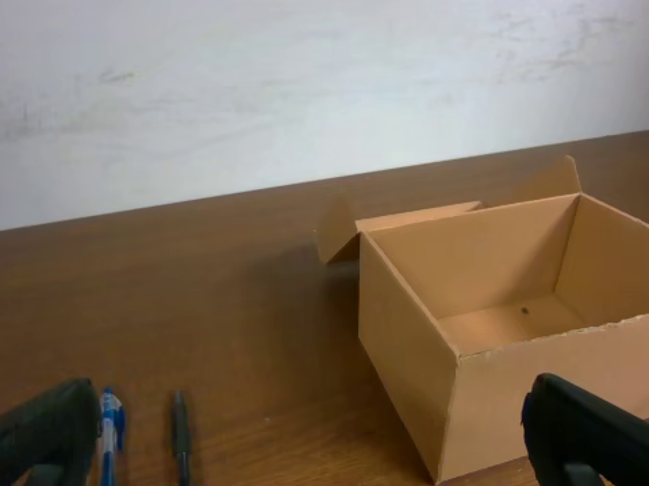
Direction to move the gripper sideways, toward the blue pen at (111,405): left.
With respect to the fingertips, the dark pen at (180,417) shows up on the left side of the frame.
